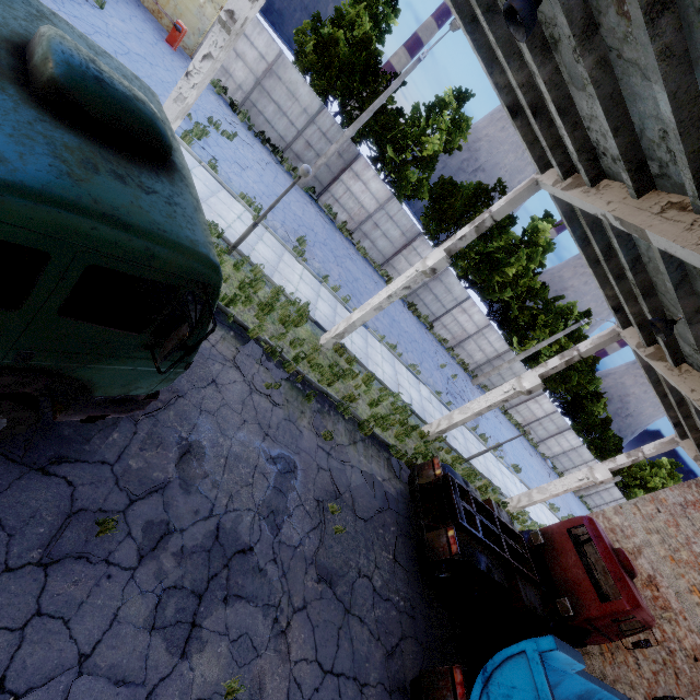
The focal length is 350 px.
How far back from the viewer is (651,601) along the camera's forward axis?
12484mm

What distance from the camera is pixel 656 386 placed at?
12523mm

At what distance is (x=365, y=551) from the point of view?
800cm

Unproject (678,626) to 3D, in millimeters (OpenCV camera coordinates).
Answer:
(10990, 9234, 11703)

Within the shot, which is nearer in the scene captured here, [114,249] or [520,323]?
[114,249]

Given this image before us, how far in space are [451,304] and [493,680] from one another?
22561 mm

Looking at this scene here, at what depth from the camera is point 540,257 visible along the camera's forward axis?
2672cm

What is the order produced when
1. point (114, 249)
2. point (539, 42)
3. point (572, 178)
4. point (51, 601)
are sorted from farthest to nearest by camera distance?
point (572, 178), point (539, 42), point (51, 601), point (114, 249)

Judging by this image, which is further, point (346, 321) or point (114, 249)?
point (346, 321)

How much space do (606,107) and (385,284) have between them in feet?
60.4

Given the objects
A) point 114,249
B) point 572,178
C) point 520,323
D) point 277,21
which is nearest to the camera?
point 114,249

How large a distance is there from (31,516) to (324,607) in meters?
4.84

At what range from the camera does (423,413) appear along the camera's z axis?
15742mm

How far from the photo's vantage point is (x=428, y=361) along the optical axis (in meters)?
21.2

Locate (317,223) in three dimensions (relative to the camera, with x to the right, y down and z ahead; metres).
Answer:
(-1.77, -6.93, 19.19)

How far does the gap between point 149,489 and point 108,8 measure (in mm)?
18452

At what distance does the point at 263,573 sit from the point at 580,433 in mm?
46723

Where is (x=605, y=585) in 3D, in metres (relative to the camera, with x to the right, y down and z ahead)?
(9.90, 9.13, 13.56)

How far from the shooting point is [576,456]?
35.3 metres

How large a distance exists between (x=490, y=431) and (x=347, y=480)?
1787 centimetres

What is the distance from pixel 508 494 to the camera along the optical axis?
18875 millimetres

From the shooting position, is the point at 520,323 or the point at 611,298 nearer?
the point at 611,298

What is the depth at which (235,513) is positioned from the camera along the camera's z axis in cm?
604
